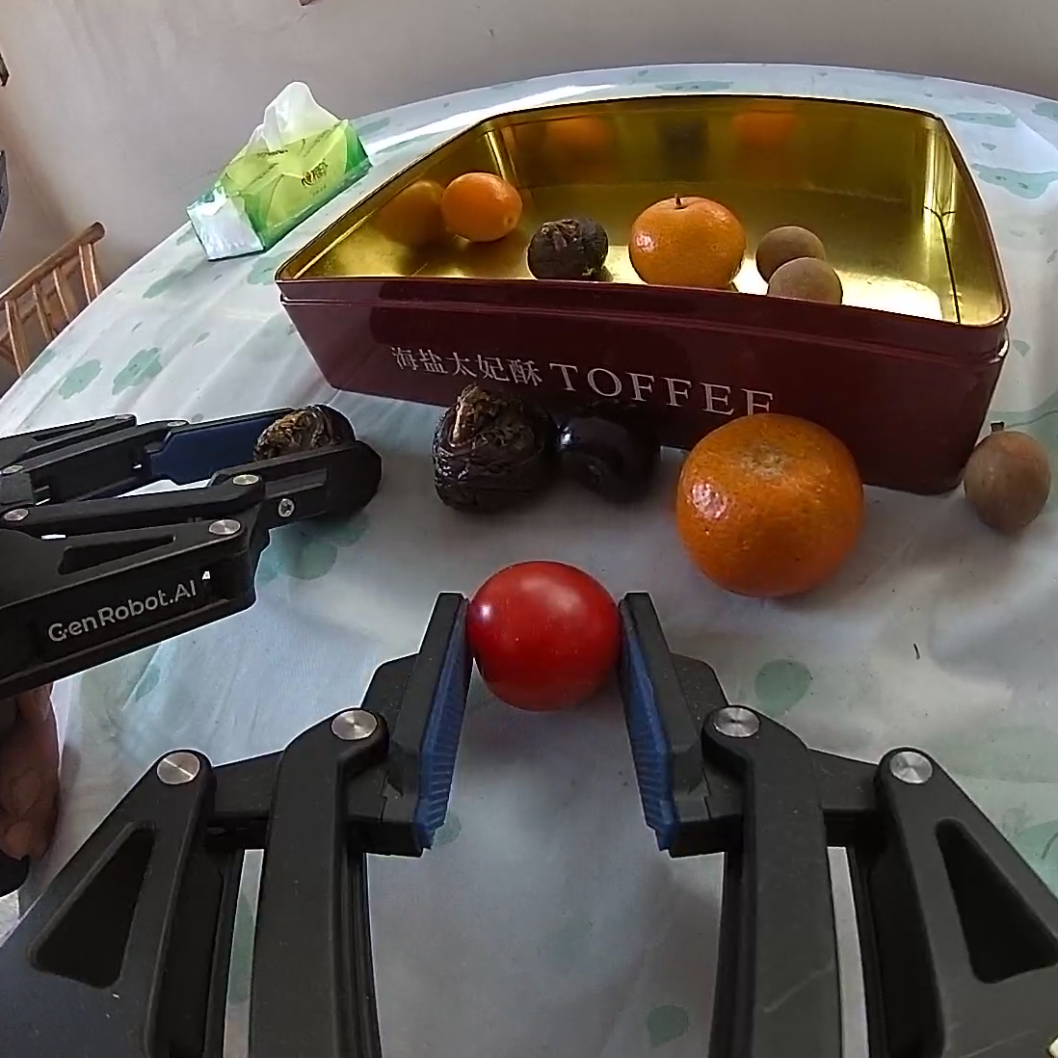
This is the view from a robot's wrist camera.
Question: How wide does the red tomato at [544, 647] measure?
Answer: 2.8 centimeters

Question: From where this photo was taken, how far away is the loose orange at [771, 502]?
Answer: 10.8 centimeters

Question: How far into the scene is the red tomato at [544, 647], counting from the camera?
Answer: 10.4 centimeters

